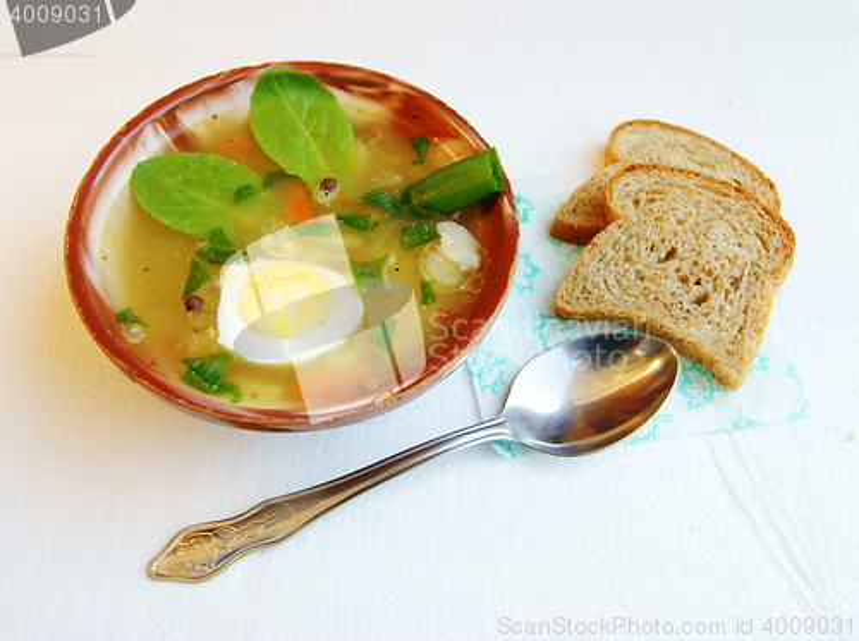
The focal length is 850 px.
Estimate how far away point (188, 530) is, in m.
0.259
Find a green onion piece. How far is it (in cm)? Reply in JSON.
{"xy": [456, 184], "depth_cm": 27.6}
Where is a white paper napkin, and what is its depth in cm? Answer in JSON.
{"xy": [550, 330], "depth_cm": 30.0}
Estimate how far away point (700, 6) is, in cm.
39.8
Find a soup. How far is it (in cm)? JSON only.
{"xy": [298, 270], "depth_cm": 27.5}
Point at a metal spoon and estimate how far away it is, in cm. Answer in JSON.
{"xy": [535, 420], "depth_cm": 27.7}
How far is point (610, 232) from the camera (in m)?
0.308
